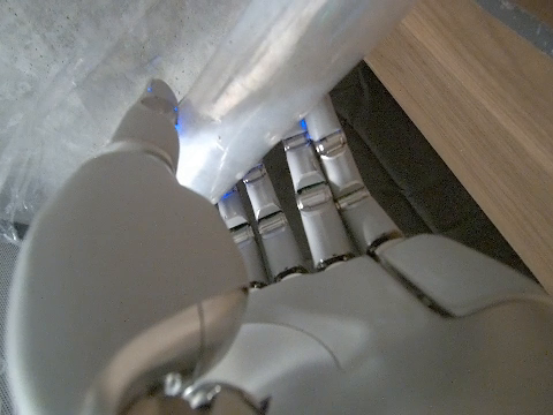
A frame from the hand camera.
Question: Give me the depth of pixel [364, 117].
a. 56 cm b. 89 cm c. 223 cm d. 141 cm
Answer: a.

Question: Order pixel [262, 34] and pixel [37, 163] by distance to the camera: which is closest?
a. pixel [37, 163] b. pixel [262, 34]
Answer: b.

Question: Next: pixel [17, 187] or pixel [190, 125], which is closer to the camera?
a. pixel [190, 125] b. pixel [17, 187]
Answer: a.

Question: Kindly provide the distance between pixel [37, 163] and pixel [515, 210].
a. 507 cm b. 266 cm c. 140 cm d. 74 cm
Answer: c.

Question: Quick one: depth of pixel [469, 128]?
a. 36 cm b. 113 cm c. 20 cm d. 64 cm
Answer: a.

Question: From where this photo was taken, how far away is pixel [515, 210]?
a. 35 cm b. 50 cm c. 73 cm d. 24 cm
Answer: a.

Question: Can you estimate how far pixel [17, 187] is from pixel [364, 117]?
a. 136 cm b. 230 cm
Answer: a.

